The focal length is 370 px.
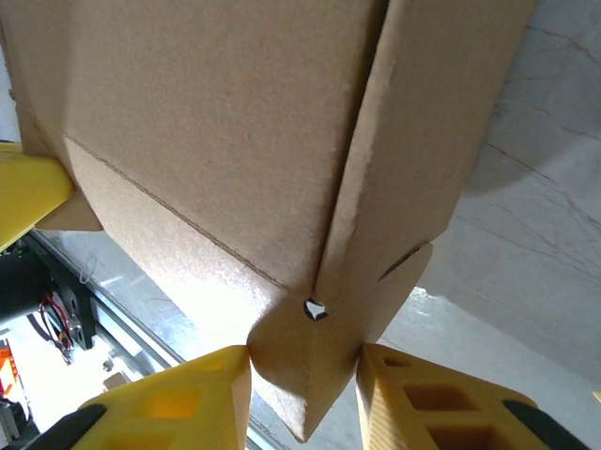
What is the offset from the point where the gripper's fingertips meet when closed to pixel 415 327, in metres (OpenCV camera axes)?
(0.036, -0.004, 0.021)

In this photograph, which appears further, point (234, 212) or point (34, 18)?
point (34, 18)

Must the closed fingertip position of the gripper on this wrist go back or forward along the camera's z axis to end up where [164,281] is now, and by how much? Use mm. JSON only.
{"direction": "forward", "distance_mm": 26}

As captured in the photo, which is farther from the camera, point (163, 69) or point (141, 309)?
point (141, 309)

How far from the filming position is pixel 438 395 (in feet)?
0.234

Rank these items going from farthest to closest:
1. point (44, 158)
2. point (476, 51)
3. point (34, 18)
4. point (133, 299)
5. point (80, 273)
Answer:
1. point (80, 273)
2. point (133, 299)
3. point (44, 158)
4. point (34, 18)
5. point (476, 51)

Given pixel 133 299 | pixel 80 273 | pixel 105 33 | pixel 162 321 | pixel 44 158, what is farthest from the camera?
pixel 80 273

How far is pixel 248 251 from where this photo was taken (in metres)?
0.075

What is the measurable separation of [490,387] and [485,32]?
0.062 m

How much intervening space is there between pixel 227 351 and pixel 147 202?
45mm

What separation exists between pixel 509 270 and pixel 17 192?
0.157 m

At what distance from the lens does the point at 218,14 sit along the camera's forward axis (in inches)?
2.33

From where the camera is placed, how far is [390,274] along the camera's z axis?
81mm

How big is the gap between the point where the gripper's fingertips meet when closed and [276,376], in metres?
0.009

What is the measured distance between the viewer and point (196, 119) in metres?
0.072

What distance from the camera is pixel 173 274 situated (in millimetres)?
110

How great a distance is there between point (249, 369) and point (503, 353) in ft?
0.224

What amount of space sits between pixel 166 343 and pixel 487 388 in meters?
0.213

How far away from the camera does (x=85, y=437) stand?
0.055 m

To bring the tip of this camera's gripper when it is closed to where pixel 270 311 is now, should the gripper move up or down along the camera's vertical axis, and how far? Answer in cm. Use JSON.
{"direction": "up", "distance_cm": 1.7}

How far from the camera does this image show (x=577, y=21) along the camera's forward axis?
0.234 ft

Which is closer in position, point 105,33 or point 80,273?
point 105,33

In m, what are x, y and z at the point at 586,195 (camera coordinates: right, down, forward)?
(0.062, -0.007, 0.078)

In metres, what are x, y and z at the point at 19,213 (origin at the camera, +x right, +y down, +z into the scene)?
(-0.098, -0.005, 0.129)

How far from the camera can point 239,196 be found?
0.071 metres

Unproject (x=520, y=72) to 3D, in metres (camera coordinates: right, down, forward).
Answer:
(0.049, -0.033, 0.079)
